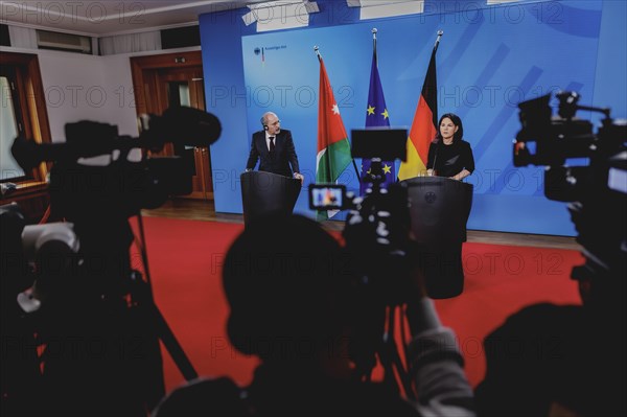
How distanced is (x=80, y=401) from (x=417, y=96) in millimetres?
3985

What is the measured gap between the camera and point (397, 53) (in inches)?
174

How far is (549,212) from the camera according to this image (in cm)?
419

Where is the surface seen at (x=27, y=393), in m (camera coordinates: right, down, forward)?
(-1.08, 0.70, 1.60)

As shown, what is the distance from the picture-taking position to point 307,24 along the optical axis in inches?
192

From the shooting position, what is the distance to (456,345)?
32.4 inches

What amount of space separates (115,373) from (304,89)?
411 cm

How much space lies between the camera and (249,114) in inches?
208

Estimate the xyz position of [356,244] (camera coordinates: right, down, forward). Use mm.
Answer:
(108, 89, 1058)

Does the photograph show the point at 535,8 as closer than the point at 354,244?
No

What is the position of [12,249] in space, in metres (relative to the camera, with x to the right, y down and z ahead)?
(-1.01, 0.14, 1.42)

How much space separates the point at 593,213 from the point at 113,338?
56.9 inches

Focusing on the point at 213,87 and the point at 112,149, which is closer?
the point at 112,149

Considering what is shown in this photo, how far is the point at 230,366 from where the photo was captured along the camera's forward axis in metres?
2.26

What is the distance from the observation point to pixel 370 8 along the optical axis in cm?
450

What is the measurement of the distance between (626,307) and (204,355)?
2004mm

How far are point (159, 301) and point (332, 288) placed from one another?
8.86 feet

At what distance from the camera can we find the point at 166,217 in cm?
555

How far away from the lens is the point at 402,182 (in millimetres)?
2654

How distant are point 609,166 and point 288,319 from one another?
100 centimetres

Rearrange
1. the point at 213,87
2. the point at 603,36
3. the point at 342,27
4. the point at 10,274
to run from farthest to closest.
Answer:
the point at 213,87
the point at 342,27
the point at 603,36
the point at 10,274

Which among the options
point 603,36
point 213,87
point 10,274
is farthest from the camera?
point 213,87

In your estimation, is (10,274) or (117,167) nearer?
(117,167)
